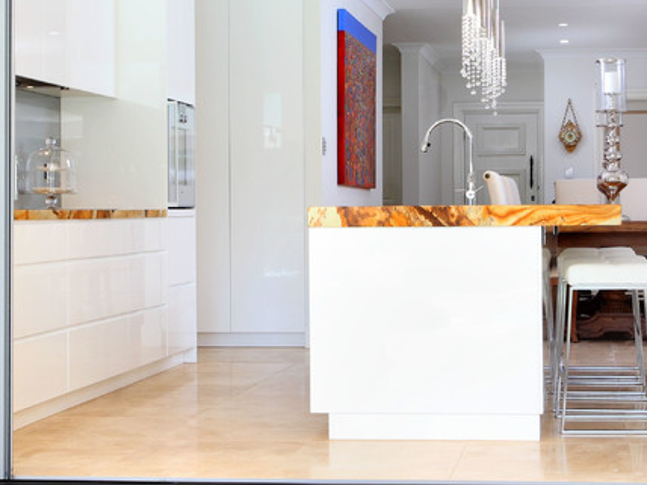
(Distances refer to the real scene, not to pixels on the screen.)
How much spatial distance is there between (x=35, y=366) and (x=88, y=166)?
167cm

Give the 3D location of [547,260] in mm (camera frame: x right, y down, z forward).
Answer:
(1202, 97, 6345)

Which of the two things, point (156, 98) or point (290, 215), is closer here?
point (156, 98)

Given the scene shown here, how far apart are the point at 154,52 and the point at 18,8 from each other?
1.33 m

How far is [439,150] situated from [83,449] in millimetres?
8895

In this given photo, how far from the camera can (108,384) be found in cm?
573

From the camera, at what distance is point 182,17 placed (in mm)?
6441

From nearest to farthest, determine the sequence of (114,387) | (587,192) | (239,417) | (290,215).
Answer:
(239,417)
(114,387)
(290,215)
(587,192)

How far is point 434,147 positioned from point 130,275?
7.46m

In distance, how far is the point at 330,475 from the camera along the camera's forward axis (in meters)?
3.66

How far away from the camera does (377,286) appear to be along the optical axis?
14.2 ft

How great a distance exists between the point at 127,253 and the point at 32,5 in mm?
1262

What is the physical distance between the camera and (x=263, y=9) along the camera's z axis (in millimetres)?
7381

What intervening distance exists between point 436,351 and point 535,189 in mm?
9050

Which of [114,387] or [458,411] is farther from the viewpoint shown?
[114,387]

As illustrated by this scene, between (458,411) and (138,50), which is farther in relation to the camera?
(138,50)

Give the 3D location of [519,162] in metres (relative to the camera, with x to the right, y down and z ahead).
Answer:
(2.20, -0.90, 13.32)

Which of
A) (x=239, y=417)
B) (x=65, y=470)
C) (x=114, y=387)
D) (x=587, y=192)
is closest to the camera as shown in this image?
(x=65, y=470)

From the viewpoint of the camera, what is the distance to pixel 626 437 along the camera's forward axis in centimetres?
424

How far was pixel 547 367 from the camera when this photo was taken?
6110 millimetres

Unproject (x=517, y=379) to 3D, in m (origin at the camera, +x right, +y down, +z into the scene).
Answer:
(0.69, 0.49, 4.24)

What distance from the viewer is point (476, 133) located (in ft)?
43.7

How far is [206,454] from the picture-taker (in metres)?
4.07
